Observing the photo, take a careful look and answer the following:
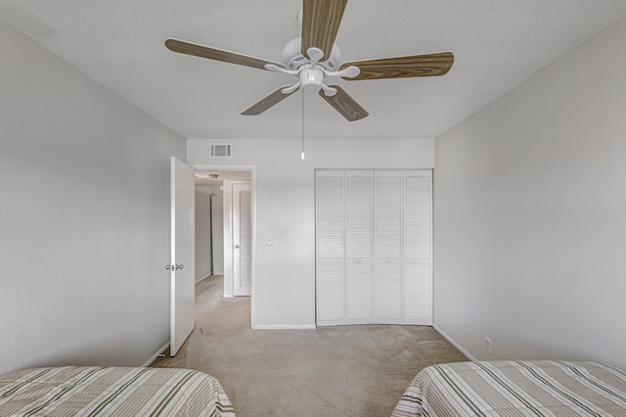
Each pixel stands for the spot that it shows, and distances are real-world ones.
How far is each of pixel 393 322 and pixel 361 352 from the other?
89 centimetres

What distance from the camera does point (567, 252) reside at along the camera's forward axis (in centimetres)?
169

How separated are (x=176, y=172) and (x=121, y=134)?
0.61m

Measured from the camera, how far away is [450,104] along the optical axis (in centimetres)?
245

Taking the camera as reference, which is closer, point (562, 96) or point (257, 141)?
point (562, 96)

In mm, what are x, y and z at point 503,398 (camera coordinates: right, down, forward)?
(750, 750, 1131)

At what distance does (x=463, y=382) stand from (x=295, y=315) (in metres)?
2.50

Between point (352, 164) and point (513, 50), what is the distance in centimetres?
206

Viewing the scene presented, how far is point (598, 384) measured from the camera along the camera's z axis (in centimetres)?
121

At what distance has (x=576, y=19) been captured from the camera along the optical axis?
1.39 metres

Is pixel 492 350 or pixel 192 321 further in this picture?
pixel 192 321

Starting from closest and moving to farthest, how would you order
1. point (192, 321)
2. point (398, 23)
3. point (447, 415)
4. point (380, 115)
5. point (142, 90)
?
point (447, 415) < point (398, 23) < point (142, 90) < point (380, 115) < point (192, 321)

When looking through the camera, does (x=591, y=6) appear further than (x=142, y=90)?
No

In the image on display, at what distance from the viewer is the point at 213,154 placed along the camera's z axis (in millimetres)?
3566

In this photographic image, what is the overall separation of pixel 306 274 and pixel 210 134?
2.04 meters

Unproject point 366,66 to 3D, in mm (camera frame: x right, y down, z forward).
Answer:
(228, -608, 1226)

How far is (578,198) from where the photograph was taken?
161 centimetres

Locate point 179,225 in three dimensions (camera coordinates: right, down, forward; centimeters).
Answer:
(-134, 17, 288)

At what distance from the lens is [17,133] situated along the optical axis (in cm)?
143

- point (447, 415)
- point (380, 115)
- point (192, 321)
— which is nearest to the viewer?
point (447, 415)

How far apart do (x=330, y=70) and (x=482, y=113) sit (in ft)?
6.28

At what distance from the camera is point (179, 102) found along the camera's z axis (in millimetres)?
2398

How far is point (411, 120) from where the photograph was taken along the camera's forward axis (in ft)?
9.53
